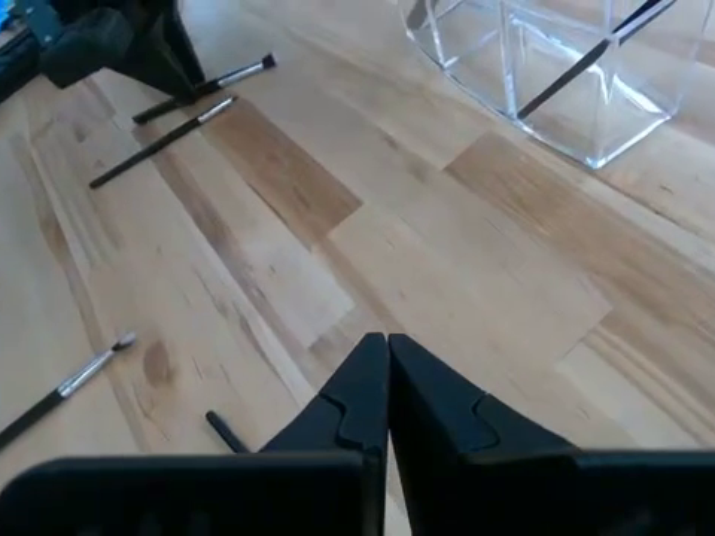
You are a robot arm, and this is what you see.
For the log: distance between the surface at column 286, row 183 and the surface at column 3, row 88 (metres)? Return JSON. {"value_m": 0.417}
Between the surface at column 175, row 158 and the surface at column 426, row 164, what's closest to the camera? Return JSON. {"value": "surface at column 426, row 164"}
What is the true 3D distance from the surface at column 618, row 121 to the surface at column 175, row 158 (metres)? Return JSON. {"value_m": 0.299}
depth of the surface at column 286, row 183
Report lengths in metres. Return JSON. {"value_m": 0.315}
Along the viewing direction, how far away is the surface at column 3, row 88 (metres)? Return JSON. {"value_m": 0.512}
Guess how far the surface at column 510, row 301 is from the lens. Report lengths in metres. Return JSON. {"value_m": 0.229}
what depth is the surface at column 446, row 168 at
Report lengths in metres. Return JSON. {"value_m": 0.279}
